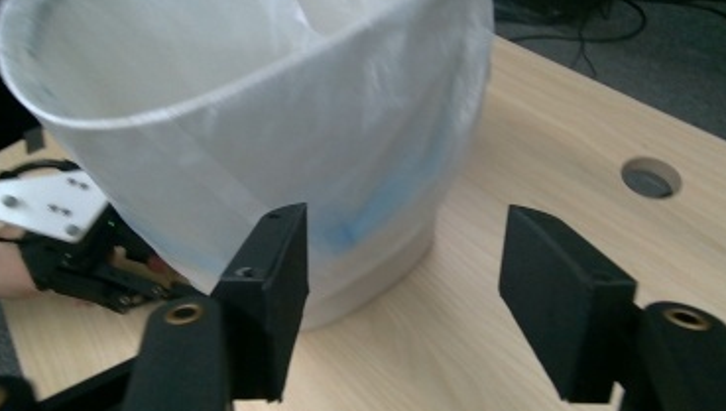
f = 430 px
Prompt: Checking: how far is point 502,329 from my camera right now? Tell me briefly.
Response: Point 502,329 is at a depth of 0.324 metres.

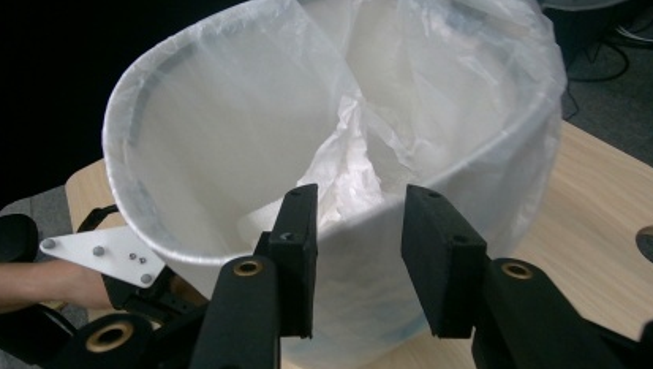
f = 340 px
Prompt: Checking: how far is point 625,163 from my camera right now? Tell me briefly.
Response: Point 625,163 is at a depth of 0.388 metres.

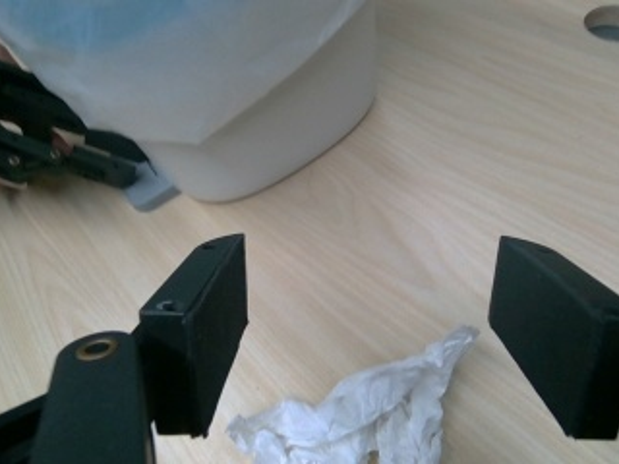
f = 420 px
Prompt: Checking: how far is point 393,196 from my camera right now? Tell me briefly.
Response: Point 393,196 is at a depth of 0.277 metres.

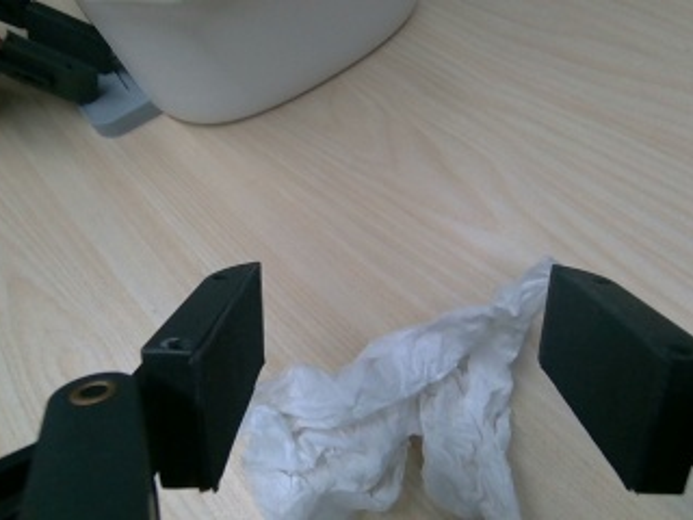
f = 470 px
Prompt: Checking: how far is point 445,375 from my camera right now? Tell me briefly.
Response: Point 445,375 is at a depth of 0.162 metres.

